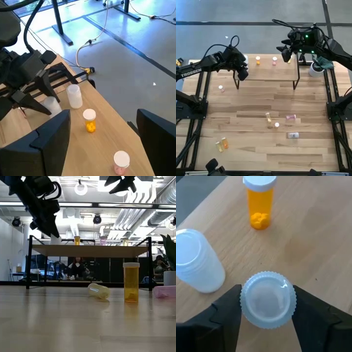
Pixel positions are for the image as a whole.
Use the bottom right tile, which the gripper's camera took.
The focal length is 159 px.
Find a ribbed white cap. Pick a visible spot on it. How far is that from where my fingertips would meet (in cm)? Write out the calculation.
Where the fingertips would meet: at (268, 293), depth ≈ 11.0 cm
Ribbed white cap: at (242, 300), depth ≈ 8.5 cm
Forward = object depth - fingertip depth = 8.5 - 11.0 = -2.5 cm
Right of the fingertips ≈ -1.6 cm
Down from the fingertips ≈ 0.0 cm
Distance = √(forward² + right² + down²) = √((-2.5)² + (-1.6)² + 0.0²) = 3.0 cm
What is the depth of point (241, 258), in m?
0.16
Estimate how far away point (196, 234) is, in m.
0.10
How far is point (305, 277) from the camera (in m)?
0.15
